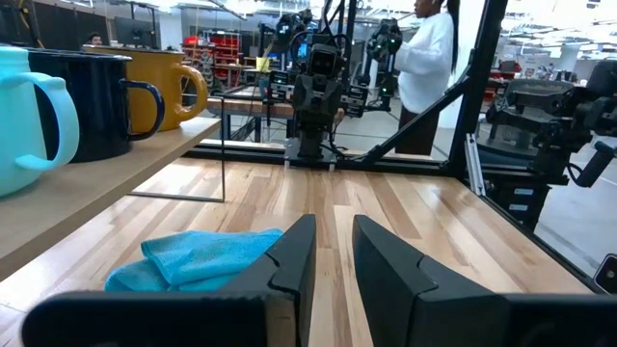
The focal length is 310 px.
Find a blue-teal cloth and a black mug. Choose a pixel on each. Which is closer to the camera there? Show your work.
Blue-teal cloth: pixel (196, 259), depth ≈ 32.2 cm
Black mug: pixel (93, 72), depth ≈ 25.4 cm
Comparison: 25.4 < 32.2
Closer to the camera: black mug
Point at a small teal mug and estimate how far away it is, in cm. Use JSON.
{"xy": [22, 143], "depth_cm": 19.1}
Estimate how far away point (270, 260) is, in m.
0.07
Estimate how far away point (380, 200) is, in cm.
61.5
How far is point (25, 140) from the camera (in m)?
0.19
